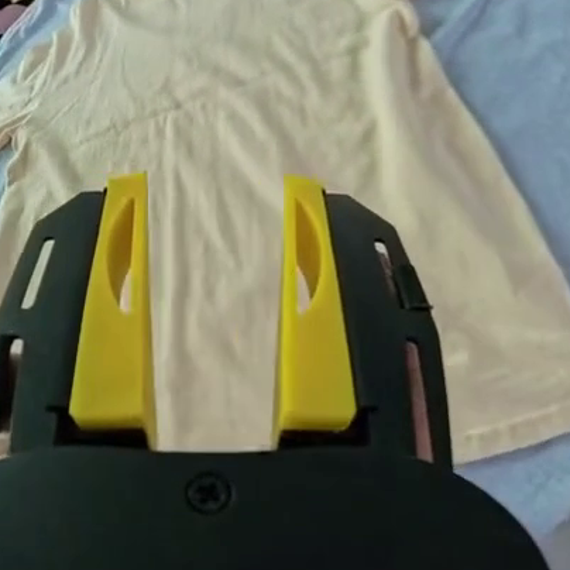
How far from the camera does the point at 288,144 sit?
34.6cm

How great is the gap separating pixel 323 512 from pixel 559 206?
0.313m

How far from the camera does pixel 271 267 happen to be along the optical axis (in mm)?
318

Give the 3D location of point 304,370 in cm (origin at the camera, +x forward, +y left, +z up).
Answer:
(7.3, -0.4, -1.6)

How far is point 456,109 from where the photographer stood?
305mm

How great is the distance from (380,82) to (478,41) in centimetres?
11.7

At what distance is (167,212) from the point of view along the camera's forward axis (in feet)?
1.206

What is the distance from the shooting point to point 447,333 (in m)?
0.272

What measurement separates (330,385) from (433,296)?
0.232m

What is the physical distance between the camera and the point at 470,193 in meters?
0.288

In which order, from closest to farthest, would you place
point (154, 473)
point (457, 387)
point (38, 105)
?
1. point (154, 473)
2. point (457, 387)
3. point (38, 105)

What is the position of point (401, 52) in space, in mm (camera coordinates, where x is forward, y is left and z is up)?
(330, -121, 215)

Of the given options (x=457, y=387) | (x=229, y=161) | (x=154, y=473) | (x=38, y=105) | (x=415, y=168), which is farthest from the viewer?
(x=38, y=105)

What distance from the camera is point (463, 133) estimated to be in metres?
0.300

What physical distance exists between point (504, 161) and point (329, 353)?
0.294 meters

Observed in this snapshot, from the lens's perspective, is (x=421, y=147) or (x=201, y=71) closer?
(x=421, y=147)

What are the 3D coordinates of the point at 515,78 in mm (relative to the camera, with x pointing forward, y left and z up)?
(300, -222, 174)

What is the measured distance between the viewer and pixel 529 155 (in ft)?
0.930

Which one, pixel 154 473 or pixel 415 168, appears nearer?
pixel 154 473

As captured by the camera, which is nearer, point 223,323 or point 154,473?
point 154,473

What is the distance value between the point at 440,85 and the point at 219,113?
0.225 meters

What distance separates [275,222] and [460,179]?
15.4 centimetres

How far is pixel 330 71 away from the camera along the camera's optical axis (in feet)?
1.162
